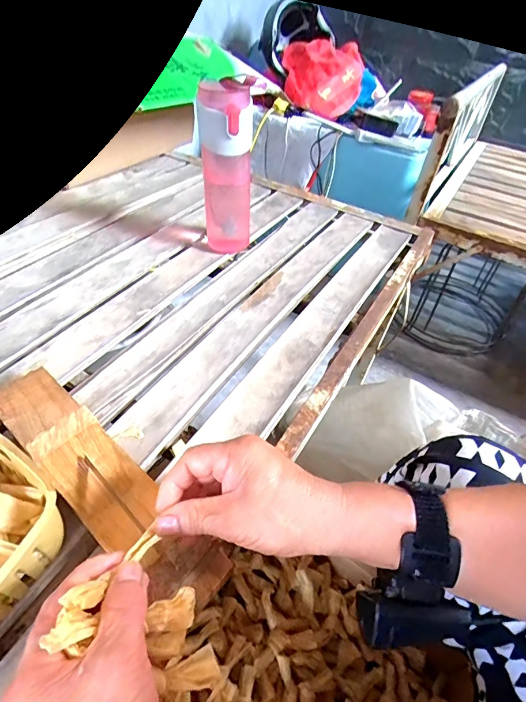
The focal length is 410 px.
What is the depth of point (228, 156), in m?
0.542
